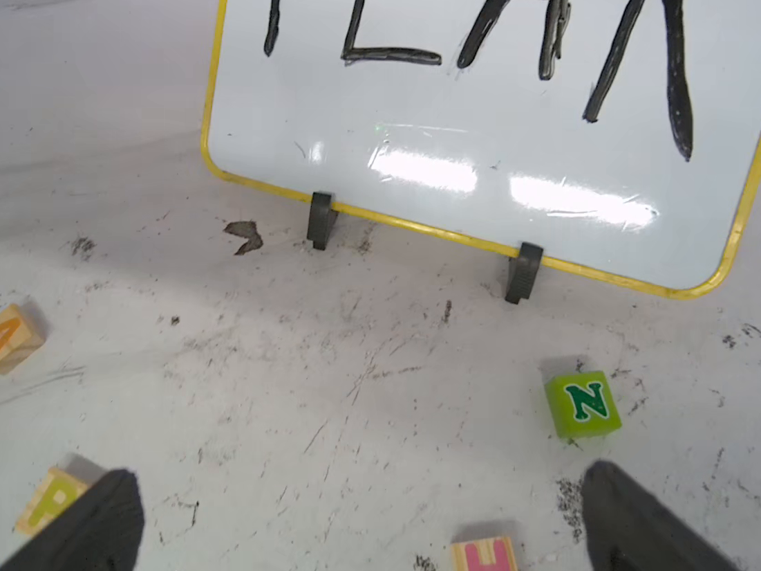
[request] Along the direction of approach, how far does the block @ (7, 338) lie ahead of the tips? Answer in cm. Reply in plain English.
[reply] Projected onto the approach axis, the distance from the fingertips to the block @ (7, 338) comes to 17 cm.
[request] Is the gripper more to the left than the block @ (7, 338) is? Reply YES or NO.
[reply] NO
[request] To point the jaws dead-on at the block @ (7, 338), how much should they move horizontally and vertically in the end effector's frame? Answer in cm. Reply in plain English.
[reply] The sideways and vertical offset from the gripper's axis to the block @ (7, 338) is 23 cm left and 11 cm down.
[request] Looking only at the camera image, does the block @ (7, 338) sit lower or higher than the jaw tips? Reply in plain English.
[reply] The block @ (7, 338) is higher in the camera image.
